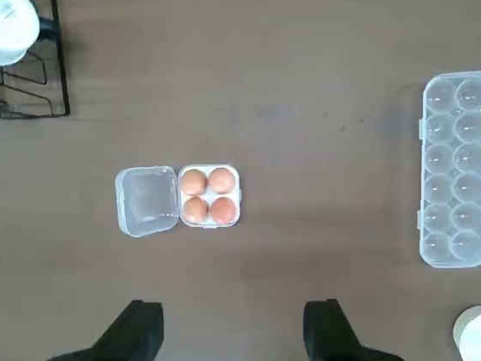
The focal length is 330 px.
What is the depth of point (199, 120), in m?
0.56
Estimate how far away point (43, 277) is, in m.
0.62
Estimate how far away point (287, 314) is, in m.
0.60
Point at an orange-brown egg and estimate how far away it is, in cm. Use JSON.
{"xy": [194, 178], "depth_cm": 52.4}
